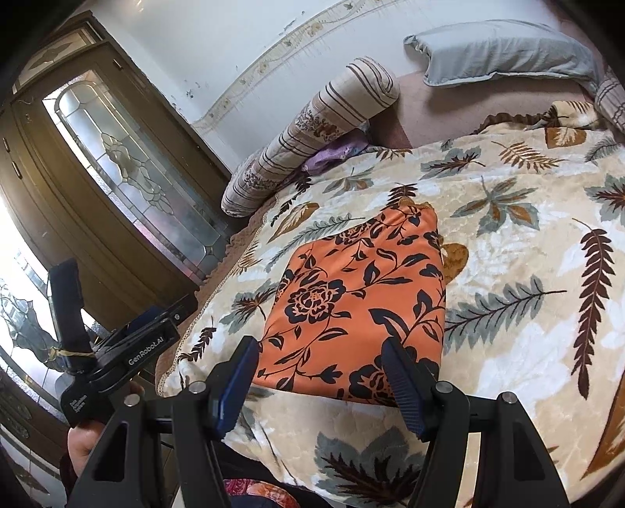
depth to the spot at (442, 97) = 43.5 centimeters
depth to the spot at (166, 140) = 90.2 centimeters
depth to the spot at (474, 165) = 37.7 centimeters
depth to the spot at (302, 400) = 26.5 centimeters
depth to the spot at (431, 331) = 19.6 centimeters
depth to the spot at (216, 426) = 6.4 centimeters
